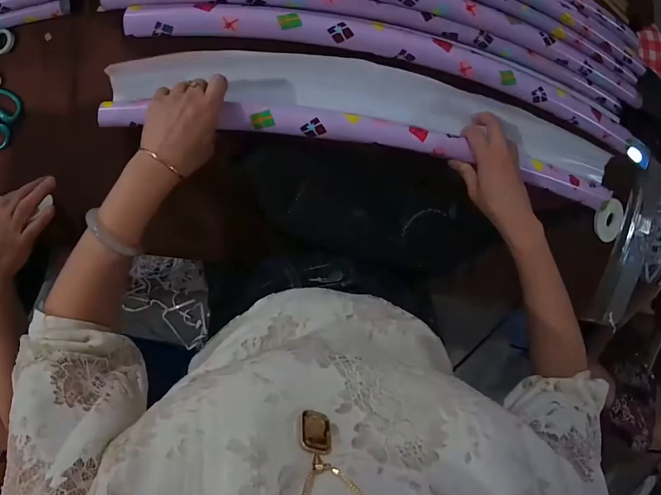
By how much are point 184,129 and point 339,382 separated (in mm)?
259

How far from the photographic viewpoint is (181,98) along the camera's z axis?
338 millimetres

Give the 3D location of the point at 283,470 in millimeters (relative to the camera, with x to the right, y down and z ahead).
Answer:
(-18, 111, 175)

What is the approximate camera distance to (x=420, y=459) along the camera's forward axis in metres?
0.202

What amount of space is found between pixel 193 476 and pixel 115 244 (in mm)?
225

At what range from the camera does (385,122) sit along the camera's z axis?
0.423 meters

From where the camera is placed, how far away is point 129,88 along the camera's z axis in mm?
384

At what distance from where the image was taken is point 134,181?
31.6 cm

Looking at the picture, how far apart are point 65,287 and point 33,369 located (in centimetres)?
8.3

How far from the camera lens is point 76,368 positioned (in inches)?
9.86

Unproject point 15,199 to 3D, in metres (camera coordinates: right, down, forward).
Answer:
(-0.339, -0.067, 0.332)

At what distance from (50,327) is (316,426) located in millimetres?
238

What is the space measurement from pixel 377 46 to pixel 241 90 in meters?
0.159

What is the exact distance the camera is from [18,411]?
198 mm

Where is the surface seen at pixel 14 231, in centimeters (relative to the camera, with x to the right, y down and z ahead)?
(-34.1, -2.9, 33.1)

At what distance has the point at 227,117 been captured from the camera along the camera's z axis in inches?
15.17

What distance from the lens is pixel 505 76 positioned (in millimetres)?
420
